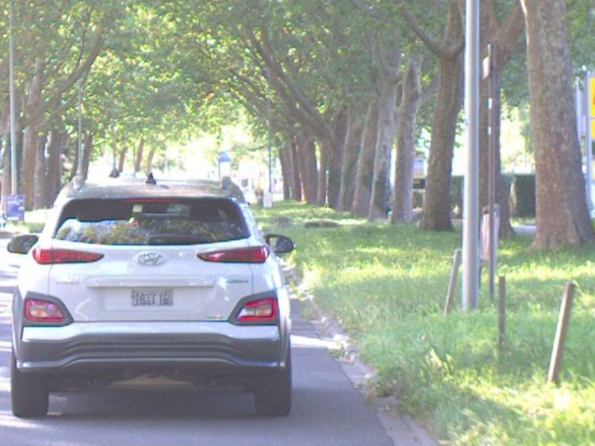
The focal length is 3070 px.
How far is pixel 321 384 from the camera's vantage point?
22.7 metres

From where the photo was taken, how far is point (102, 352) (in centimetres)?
1876

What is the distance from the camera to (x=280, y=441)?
18290mm

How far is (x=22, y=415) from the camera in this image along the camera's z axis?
19565mm

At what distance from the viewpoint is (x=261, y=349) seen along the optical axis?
61.3 feet

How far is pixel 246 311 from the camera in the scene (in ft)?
61.6

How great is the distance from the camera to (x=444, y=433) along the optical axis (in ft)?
59.9

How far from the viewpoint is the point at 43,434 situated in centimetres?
1805
